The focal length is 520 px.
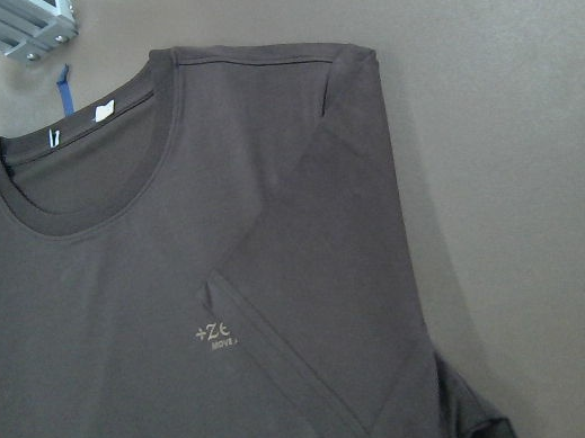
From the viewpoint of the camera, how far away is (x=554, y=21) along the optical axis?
0.274 meters

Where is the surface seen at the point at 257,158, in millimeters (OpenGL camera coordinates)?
(-23, 40, -344)

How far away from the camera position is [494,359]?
10.50 inches

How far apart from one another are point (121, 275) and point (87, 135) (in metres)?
0.118

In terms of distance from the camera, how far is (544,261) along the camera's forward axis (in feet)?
0.860

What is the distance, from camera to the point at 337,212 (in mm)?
312

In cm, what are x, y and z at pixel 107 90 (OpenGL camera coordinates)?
(-14.5, 10.1, -41.3)

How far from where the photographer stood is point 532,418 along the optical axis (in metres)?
0.256

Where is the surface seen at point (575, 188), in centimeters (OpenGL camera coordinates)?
(14.5, 1.5, -26.0)

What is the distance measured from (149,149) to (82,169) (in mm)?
66

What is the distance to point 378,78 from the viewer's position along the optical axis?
12.31 inches

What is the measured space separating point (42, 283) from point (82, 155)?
103 millimetres

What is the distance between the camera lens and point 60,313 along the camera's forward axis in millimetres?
403

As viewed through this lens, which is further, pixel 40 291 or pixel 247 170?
pixel 40 291

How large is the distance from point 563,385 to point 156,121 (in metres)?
0.310

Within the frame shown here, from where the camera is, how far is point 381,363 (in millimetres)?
287

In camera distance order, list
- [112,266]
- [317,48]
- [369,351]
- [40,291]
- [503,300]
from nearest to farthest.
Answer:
[503,300] → [369,351] → [317,48] → [112,266] → [40,291]

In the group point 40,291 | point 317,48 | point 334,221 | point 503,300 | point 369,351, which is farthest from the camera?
point 40,291

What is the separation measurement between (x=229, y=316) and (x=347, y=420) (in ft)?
0.317

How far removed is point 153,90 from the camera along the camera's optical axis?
0.391 metres

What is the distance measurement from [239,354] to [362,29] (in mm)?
218

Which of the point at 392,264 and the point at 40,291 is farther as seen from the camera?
the point at 40,291

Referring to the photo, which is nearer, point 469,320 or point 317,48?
point 469,320
